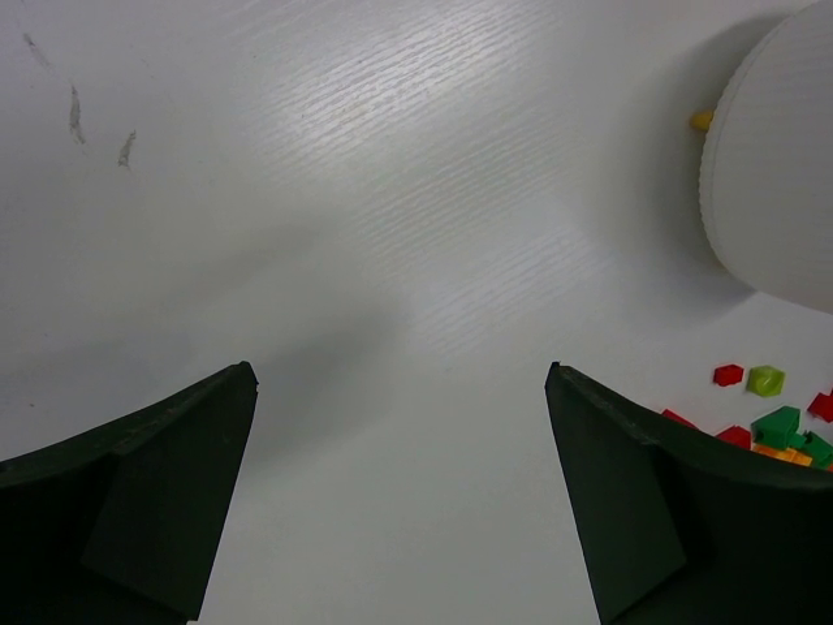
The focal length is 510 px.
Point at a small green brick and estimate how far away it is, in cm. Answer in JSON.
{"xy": [764, 383], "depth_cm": 32.8}
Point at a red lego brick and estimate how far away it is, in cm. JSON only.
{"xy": [730, 374], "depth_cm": 31.5}
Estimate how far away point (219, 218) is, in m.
0.189
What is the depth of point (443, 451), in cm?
26.0
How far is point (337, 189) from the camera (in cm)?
20.1
